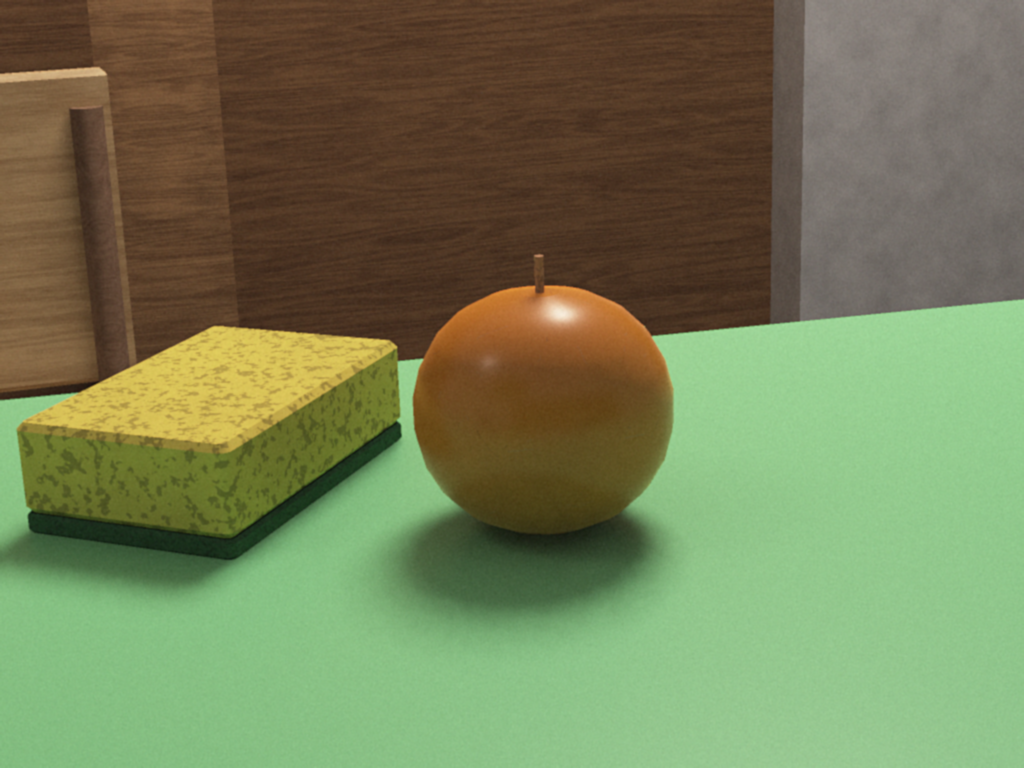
Find the depth of the sponge located at x=210, y=440. Give it in inches. Answer: 18.4
What's the 3D distance the sponge located at x=210, y=440 to the spot at x=270, y=66? Give it in inches. Answer: 86.1
camera to the spot at x=182, y=484 distance pls
Give it in inches. Answer: 18.5
Is the separation between the spot at x=685, y=429 and the camera under 8.9 inches? (yes/no) Answer: No
